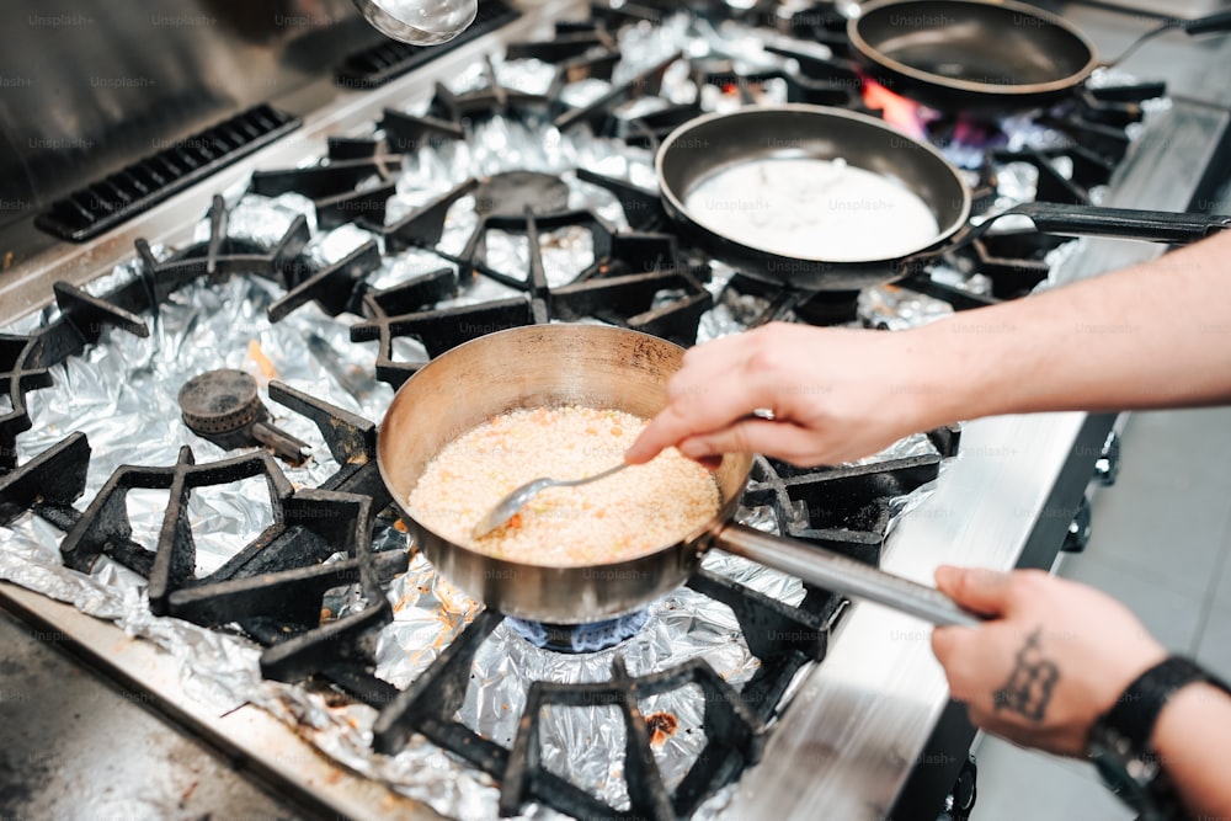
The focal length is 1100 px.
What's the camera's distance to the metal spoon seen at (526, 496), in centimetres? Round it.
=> The depth is 64 cm.
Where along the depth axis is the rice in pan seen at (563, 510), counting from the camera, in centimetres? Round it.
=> About 66 cm.
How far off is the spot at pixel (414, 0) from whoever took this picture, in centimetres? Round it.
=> Roughly 78 cm from the viewpoint.
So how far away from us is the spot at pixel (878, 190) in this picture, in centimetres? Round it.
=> Roughly 93 cm.
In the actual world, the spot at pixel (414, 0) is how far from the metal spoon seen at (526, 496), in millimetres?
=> approx 378 mm
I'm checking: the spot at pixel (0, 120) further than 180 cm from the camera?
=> No
